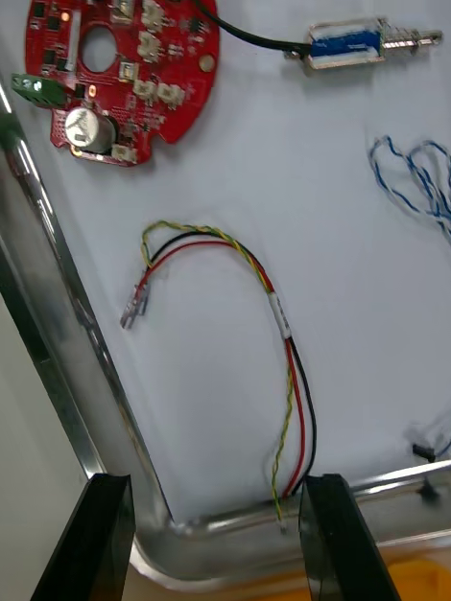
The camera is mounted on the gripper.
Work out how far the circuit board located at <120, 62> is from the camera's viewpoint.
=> 0.159 m, roughly.
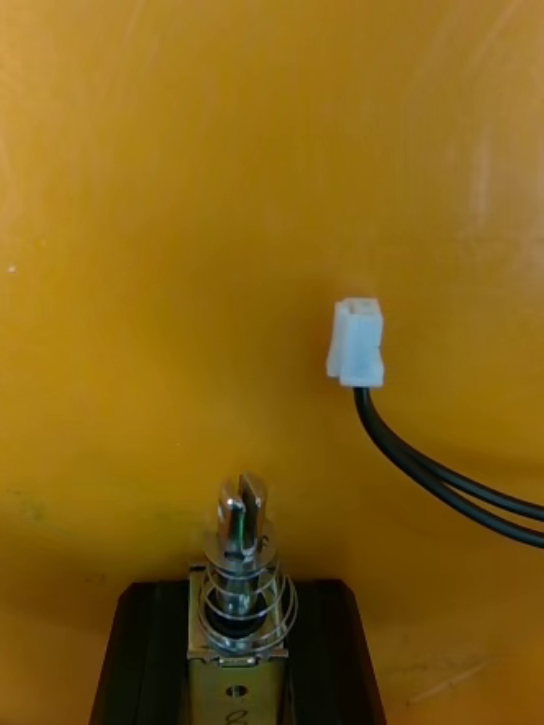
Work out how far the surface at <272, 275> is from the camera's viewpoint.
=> 0.069 m, roughly.
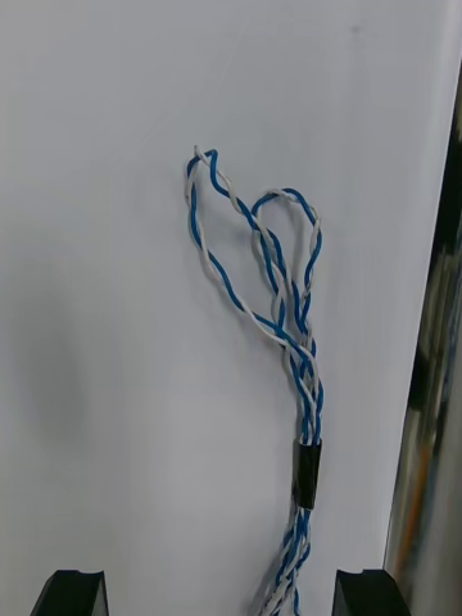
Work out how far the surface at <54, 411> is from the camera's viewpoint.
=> 0.125 m, roughly.
